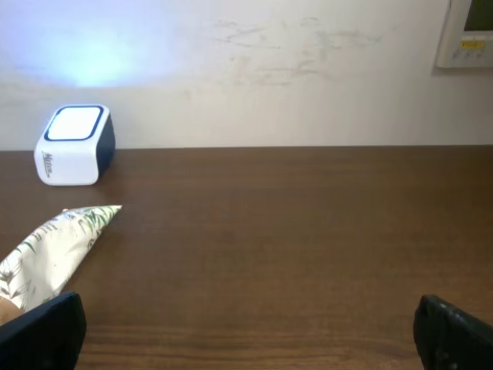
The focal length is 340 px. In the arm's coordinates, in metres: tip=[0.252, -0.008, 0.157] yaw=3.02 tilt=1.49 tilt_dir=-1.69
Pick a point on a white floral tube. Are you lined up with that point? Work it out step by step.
White floral tube: at (26, 280)
Going straight down, the gripper lands: below the image
Gap right in the image ≈ -0.185 m
Gap up in the image ≈ 0.134 m
Image right, in the arm's axes = (cos(yaw), sin(yaw)) = (cos(3.02), sin(3.02)) = (-0.993, 0.121)
Image up, in the arm's axes = (-sin(yaw), cos(yaw)) = (-0.121, -0.993)
Move = gap right × image right + gap up × image up = -0.185 × (-0.993, 0.121) + 0.134 × (-0.121, -0.993) = (0.167, -0.155) m
Goal = tip + move = (0.252, -0.008) + (0.167, -0.155) = (0.419, -0.163) m
Length of the move = √(0.167² + (-0.155)²) = 0.228 m
Lined up (within 0.02 m)? 0.228 ≥ 0.02, so no
